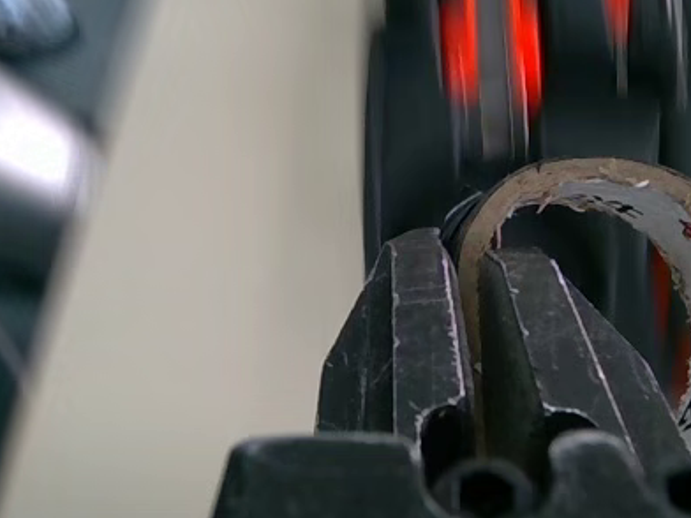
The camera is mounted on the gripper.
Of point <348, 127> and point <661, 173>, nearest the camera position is point <661, 173>.
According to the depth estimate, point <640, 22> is 22 cm from the camera.
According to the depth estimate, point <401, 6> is 22 cm from the camera.
